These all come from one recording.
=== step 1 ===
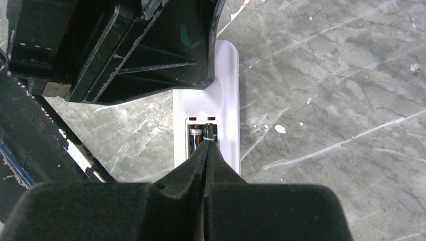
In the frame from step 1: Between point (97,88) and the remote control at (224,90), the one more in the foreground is point (97,88).
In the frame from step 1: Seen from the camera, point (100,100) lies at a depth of 87 millimeters.
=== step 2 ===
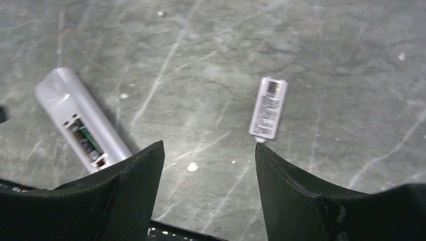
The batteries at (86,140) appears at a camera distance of 226 millimeters.
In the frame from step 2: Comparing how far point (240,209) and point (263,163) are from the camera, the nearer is point (263,163).
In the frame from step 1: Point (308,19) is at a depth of 154 millimeters.
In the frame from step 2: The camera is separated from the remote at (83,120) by 223 millimeters.
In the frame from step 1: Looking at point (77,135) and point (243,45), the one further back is point (77,135).
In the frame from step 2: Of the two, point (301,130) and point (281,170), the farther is point (301,130).
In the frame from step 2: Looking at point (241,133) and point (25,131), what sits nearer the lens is point (241,133).
